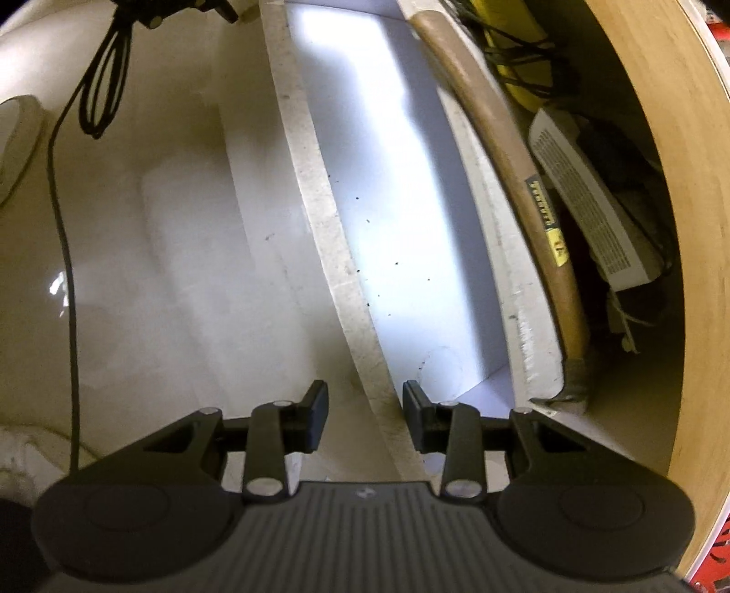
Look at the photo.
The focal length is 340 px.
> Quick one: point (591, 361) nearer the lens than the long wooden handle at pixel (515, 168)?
no
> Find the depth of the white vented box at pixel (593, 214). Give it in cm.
It's roughly 19.1 cm from the lens.
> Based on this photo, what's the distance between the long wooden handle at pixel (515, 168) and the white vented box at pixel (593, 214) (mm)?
71 mm
